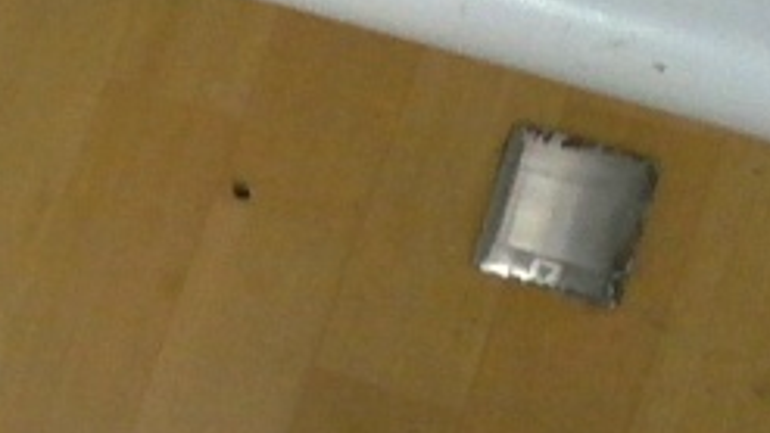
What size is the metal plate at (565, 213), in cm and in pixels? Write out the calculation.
Actual span ≈ 11.3 cm
Edge pixels: (493, 194), (640, 236)
Apparent span = √((640 - 493)² + (236 - 194)²) = 153 px
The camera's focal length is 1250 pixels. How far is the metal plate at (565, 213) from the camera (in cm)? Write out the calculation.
Depth = focal length · actual span / apparent span = 1250 · 11.3 / 153 = 92.3 cm
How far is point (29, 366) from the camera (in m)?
0.961
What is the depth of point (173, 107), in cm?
97.6
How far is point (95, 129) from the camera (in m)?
0.981
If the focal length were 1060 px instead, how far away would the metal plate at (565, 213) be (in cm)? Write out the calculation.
Depth = focal length · actual span / apparent span = 1060 · 11.3 / 153 = 78.3 cm
